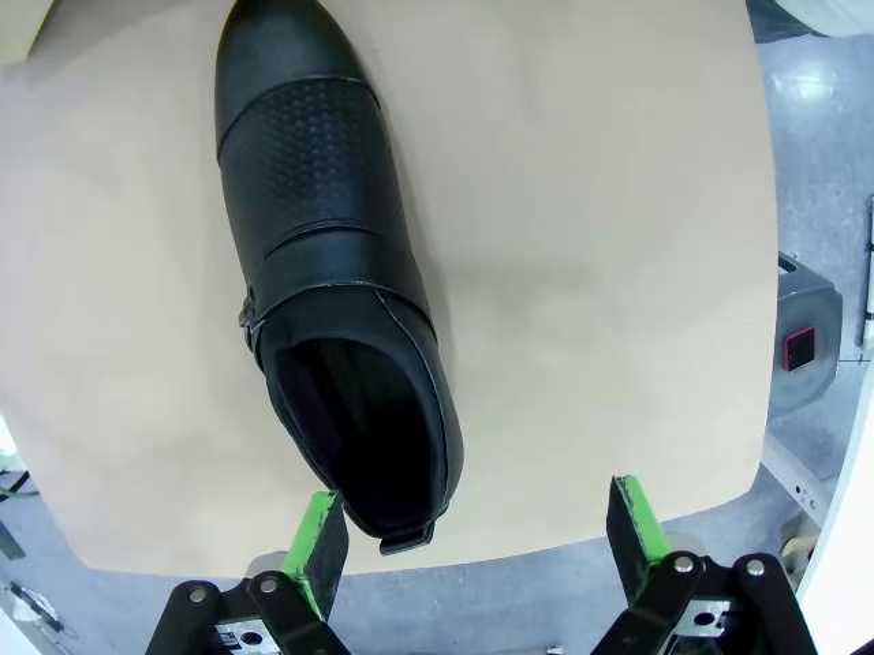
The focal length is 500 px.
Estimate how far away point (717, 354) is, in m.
0.279
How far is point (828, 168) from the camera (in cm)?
102.7
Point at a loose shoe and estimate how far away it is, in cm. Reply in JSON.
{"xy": [335, 288], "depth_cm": 16.8}
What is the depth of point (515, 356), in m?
0.279
